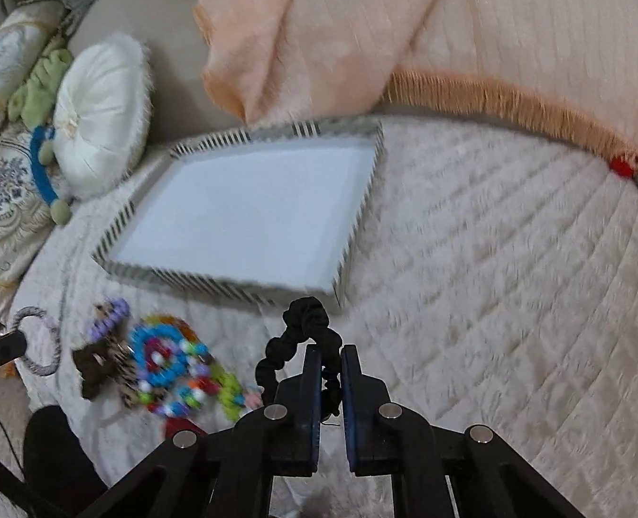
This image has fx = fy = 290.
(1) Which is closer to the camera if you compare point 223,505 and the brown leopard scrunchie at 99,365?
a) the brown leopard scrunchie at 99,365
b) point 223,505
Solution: b
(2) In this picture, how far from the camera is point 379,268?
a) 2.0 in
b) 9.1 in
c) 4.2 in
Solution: b
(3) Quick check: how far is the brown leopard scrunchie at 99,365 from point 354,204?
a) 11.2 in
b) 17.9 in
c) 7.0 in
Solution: a
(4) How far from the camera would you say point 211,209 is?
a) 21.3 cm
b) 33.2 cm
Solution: b
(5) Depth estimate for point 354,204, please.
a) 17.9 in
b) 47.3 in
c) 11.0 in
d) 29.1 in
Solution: c
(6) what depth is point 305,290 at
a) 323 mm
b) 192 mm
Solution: b
